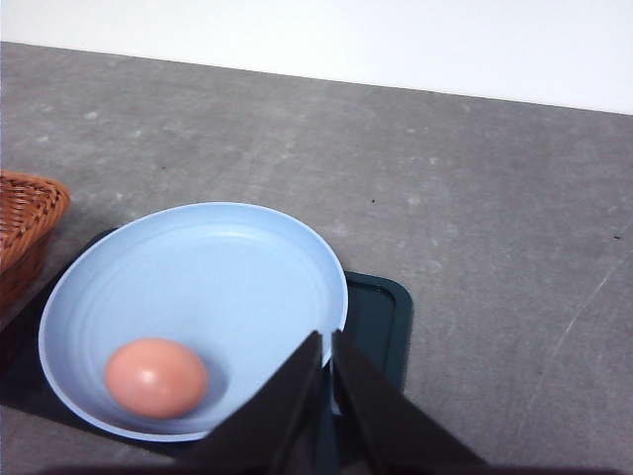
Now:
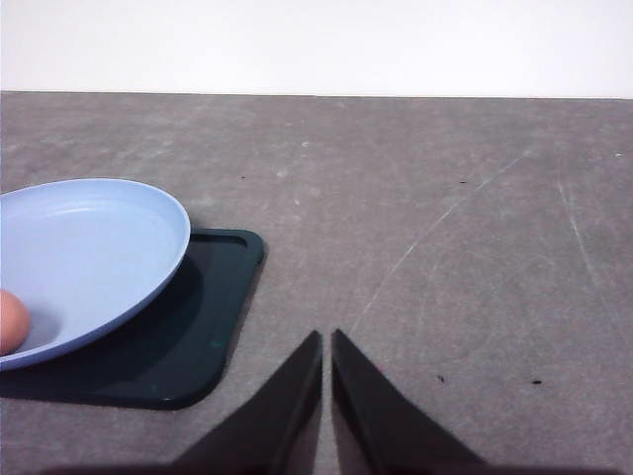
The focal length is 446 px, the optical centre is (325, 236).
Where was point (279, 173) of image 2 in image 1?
[411, 200]
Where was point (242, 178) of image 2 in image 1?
[373, 202]
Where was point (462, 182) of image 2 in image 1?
[616, 237]
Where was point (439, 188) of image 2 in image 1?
[591, 243]
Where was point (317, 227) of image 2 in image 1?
[462, 280]
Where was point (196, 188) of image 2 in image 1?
[327, 210]
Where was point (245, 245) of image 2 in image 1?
[394, 302]
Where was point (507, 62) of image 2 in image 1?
out of view
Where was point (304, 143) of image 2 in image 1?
[432, 160]
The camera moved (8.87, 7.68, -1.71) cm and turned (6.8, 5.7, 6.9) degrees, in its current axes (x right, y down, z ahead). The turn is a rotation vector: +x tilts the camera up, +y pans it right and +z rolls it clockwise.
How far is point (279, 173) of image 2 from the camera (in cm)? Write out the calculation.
In image 1: (411, 200)
Lens distortion: small
Corrected for the turn = (411, 200) rotated by (-6.8, -5.7, -6.9) degrees = (364, 246)
Shift in x = 364 − 279 = 85 px
Pixels from centre = 364 − 325 = 39 px
Depth = (focal length × move right − pixels from centre × move ahead) / shift = (446 × 8.87 − 39 × (-1.71)) / 85 = (3956.02 − (-66.69)) / 85 = 4022.71 / 85 = 47.3 cm
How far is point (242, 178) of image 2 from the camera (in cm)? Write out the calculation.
In image 1: (373, 202)
Lens distortion: small
Corrected for the turn = (373, 202) rotated by (-6.8, -5.7, -6.9) degrees = (327, 252)
Shift in x = 327 − 242 = 85 px
Pixels from centre = 327 − 325 = 2 px
Depth = (focal length × move right − pixels from centre × move ahead) / shift = (446 × 8.87 − 2 × (-1.71)) / 85 = (3956.02 − (-3.42)) / 85 = 3959.44 / 85 = 46.6 cm
